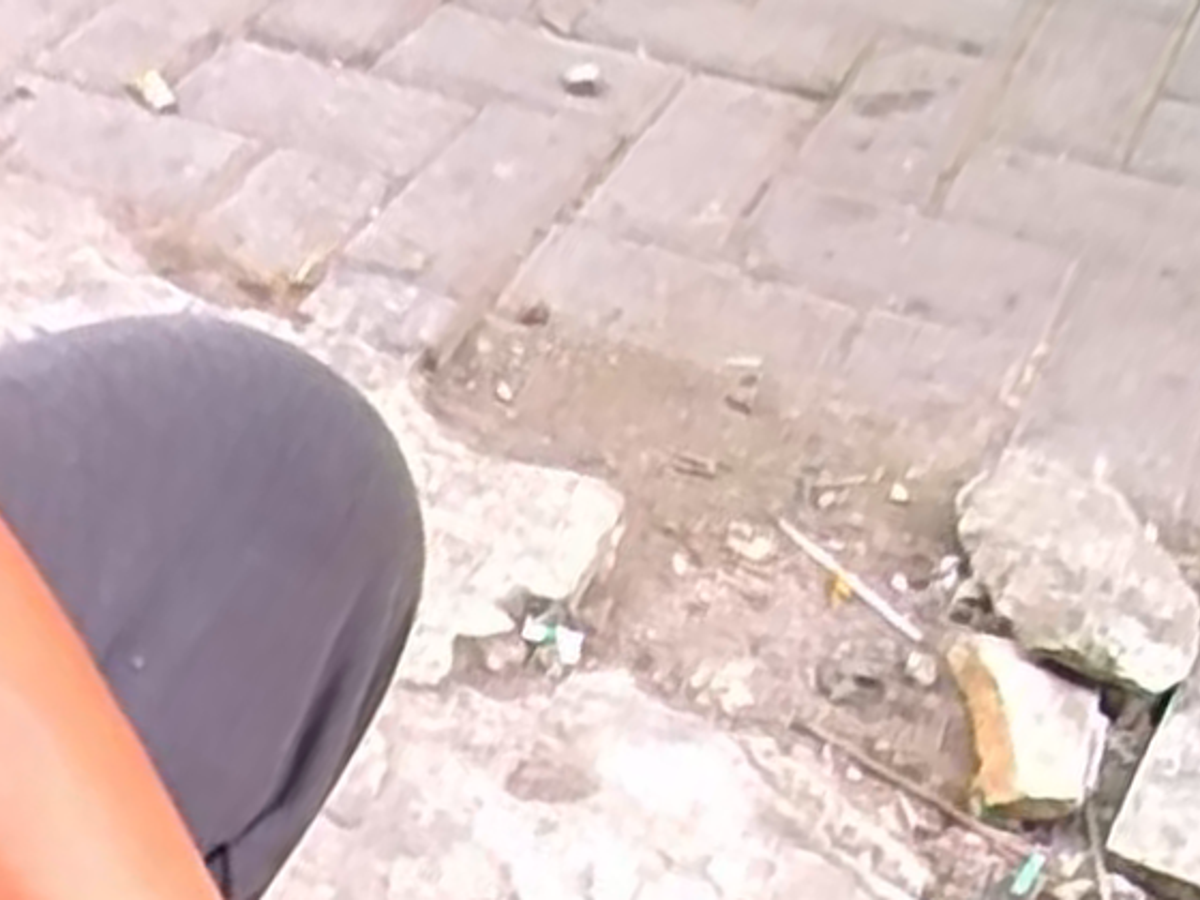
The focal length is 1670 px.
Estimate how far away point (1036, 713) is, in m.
0.76
